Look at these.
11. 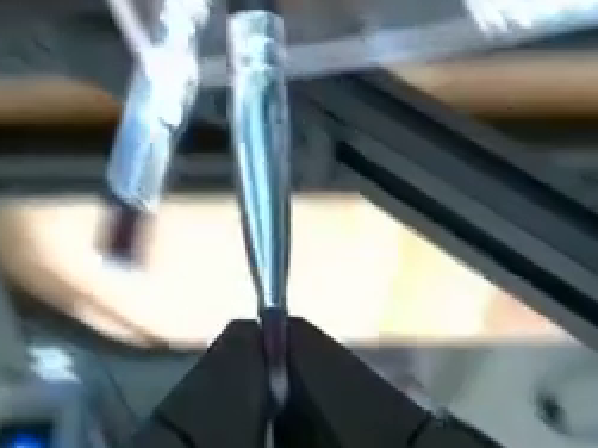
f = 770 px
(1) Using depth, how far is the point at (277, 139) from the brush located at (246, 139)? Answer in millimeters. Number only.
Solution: 4
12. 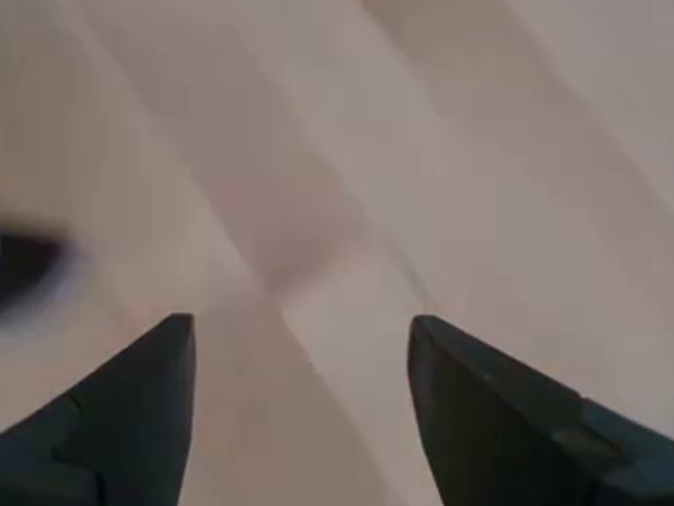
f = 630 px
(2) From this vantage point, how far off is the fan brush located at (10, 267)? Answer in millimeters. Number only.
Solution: 214
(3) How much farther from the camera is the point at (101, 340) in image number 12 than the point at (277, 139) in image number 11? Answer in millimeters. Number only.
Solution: 116
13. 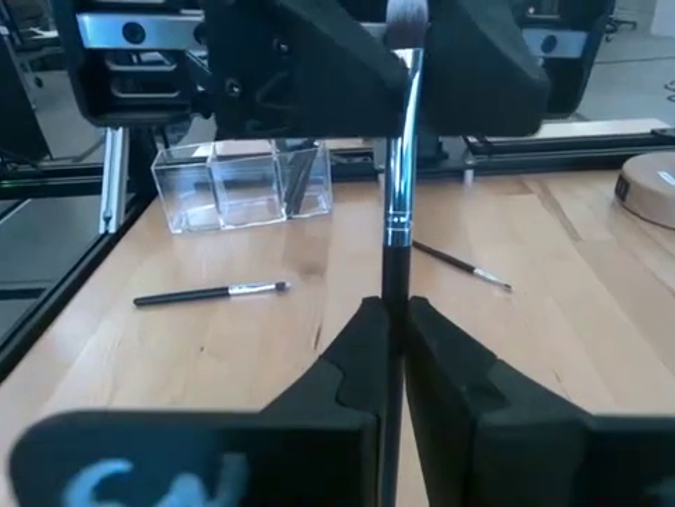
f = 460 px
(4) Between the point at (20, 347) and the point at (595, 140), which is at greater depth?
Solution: point at (595, 140)
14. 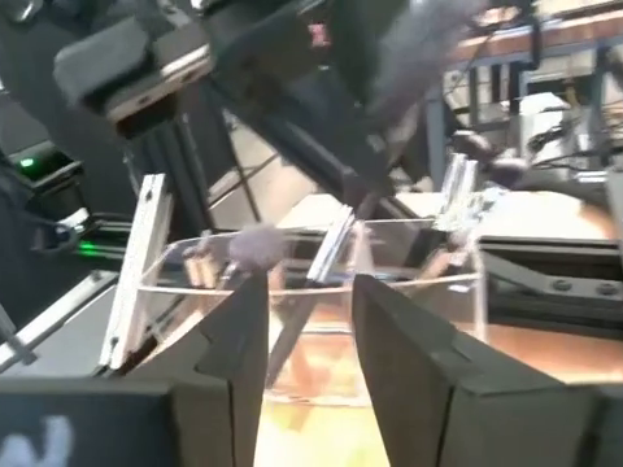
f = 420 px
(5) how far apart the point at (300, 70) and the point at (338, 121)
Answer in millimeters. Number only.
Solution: 25
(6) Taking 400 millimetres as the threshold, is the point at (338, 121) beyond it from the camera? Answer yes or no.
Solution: No
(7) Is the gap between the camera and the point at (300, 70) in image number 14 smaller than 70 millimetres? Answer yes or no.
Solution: No
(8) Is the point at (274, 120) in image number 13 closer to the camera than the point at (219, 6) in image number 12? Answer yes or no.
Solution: Yes
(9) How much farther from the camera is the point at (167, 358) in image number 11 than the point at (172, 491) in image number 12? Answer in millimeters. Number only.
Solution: 257
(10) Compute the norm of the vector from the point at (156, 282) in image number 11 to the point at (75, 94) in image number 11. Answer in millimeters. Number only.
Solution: 101
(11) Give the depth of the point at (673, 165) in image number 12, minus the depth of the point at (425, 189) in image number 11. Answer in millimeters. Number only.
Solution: 90
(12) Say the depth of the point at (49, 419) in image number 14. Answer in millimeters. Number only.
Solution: 31
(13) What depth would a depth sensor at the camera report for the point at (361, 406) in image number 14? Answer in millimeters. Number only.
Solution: 229
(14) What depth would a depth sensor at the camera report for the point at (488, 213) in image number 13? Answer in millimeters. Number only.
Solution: 502
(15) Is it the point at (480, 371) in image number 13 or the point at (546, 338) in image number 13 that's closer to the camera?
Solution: point at (480, 371) in image number 13
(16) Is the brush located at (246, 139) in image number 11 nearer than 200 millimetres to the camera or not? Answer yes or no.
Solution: Yes
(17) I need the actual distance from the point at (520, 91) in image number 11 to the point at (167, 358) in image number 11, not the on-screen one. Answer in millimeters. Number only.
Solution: 188
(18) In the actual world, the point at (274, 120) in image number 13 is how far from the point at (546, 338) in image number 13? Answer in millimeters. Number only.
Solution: 278
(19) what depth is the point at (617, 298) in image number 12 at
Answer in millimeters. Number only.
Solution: 238
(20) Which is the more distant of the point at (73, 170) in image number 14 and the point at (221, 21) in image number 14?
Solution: point at (73, 170) in image number 14
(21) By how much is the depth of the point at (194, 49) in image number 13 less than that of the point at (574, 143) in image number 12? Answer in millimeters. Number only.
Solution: 98
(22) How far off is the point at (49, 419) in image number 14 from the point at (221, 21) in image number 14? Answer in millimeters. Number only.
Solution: 152
